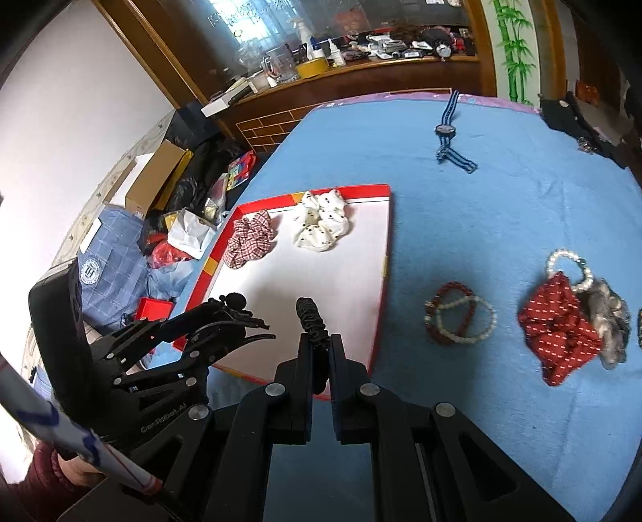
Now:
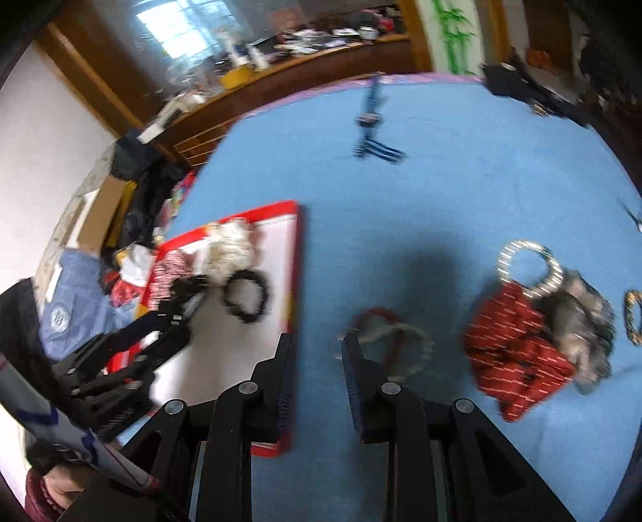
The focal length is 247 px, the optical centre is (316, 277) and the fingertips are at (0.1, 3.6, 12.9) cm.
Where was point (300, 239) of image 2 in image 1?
[391, 219]
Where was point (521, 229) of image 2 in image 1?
[565, 241]
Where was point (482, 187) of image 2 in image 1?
[537, 203]
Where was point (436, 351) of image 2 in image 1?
[501, 320]
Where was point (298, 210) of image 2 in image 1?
[390, 194]
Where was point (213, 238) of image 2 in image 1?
[307, 204]
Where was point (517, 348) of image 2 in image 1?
[562, 322]
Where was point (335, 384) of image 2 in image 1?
[418, 341]
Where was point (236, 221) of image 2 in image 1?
[333, 193]
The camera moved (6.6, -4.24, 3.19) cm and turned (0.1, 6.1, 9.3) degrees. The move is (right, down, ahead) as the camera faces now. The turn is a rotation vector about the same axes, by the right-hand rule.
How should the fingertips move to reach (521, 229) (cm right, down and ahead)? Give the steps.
Same point in image 1: (565, 241)
Lens distortion: too large to triangulate
Estimated depth ≈ 18.4 cm
Right of the camera ≈ 20.9 cm
Down from the camera ≈ -4.9 cm
Offset = (right, down, depth) - fingertips = (20.9, -4.9, 18.4) - (0.1, 3.6, 12.9) = (20.8, -8.5, 5.5) cm
Would closing now pinch that exact spot? no
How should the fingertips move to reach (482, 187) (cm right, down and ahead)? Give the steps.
Same point in image 1: (537, 203)
Lens distortion: too large to triangulate
Estimated depth ≈ 22.1 cm
Right of the camera ≈ 18.9 cm
Down from the camera ≈ -10.3 cm
Offset = (right, down, depth) - fingertips = (18.9, -10.3, 22.1) - (0.1, 3.6, 12.9) = (18.8, -13.9, 9.2) cm
Would closing now pinch that exact spot? no
